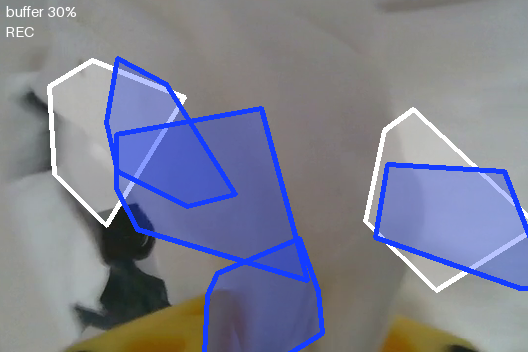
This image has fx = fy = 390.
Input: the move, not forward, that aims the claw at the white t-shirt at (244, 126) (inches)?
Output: Roughly 0.4 inches to the left and 0.9 inches up.
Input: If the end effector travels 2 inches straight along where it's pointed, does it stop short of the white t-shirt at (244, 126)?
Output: Yes.
